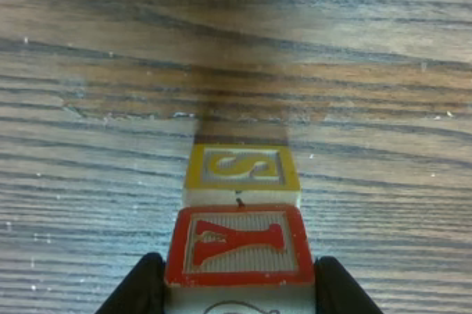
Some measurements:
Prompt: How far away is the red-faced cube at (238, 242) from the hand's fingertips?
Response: 1.0 centimeters.

